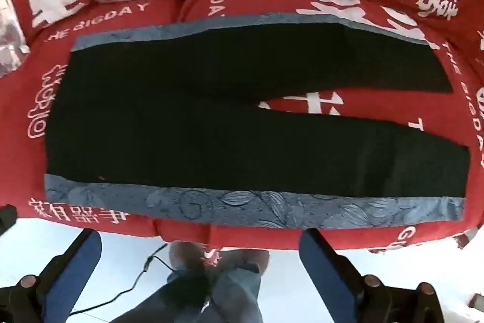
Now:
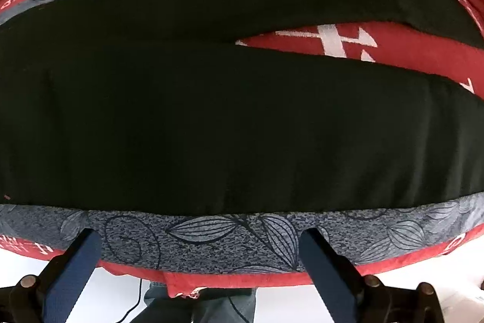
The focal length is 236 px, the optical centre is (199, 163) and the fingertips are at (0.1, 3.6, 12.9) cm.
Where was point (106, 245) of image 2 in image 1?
[179, 209]
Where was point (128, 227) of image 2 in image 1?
[196, 197]
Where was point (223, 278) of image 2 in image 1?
[244, 229]
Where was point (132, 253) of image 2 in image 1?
[195, 213]
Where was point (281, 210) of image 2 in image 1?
[278, 190]
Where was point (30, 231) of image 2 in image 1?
[118, 201]
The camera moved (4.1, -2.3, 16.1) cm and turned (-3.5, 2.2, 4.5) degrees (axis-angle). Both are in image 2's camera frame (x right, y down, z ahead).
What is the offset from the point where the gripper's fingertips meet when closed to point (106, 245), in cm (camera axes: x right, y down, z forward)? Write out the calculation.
In image 1: (179, 209)
Lens distortion: too large to triangulate
Depth ≈ 18.4 cm
Right of the camera ≈ -8.0 cm
Down from the camera ≈ 7.1 cm
Offset = (right, down, depth) - fingertips = (-8.0, 7.1, 18.4) - (0.1, 3.6, 12.9) = (-8.1, 3.5, 5.5) cm
Between the fingers? no
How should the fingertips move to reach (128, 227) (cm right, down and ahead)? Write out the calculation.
In image 1: (196, 197)
Lens distortion: small
Without the rotation = (196, 197) rotated by (3.5, -2.2, -4.5) degrees = (189, 183)
Disparity in x = 189 - 128 = 61 px
Pixels from centre = 189 - 199 = -10 px
Depth = (focal length · move right - pixels from centre · move ahead) / disparity = (236 · 4.1 - (-10) · 16.1) / 61 = (967.6 - (-161)) / 61 = 1128.6 / 61 = 18.5 cm
Right of the camera ≈ -5.9 cm
Down from the camera ≈ 5.3 cm
Offset = (right, down, depth) - fingertips = (-5.9, 5.3, 18.5) - (0.1, 3.6, 12.9) = (-6.0, 1.7, 5.6) cm
Between the fingers? no
